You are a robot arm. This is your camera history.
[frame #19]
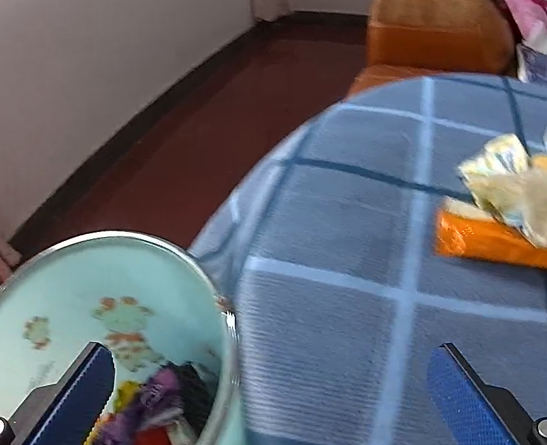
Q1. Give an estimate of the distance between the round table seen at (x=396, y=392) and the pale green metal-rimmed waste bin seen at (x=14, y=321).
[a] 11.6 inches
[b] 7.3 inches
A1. a

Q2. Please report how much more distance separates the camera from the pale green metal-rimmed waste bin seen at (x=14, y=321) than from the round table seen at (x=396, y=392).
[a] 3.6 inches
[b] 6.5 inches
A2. a

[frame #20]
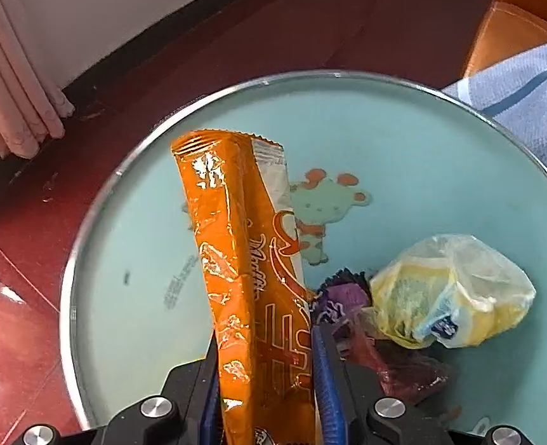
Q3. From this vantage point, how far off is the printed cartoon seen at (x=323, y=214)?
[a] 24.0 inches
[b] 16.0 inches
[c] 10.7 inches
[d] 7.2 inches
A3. c

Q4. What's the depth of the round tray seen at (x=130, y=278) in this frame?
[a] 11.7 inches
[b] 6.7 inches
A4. b

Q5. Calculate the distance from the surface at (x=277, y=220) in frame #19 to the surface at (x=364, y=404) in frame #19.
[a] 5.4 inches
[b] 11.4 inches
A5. a

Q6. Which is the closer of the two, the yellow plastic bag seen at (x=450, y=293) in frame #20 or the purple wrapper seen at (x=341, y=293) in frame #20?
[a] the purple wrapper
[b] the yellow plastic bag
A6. b

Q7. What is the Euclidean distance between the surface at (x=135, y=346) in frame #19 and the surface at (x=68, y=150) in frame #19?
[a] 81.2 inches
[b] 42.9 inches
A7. b

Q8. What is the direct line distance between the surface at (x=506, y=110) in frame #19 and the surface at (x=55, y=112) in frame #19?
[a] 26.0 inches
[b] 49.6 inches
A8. b

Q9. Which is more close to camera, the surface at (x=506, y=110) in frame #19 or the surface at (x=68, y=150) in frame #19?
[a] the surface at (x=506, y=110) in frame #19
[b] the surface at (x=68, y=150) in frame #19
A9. a

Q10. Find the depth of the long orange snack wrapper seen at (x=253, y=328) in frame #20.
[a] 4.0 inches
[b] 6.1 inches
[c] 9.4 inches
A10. a

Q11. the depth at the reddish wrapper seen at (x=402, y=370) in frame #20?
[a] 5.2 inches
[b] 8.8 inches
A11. b

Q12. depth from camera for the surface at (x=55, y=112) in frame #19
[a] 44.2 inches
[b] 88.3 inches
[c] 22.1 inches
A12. a

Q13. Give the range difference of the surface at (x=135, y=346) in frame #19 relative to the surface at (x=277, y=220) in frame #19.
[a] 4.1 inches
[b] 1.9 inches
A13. a

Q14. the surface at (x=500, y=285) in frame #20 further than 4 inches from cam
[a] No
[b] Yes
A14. b

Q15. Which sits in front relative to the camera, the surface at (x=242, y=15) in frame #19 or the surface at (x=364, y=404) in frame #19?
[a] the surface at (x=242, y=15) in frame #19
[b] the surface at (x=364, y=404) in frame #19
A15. b

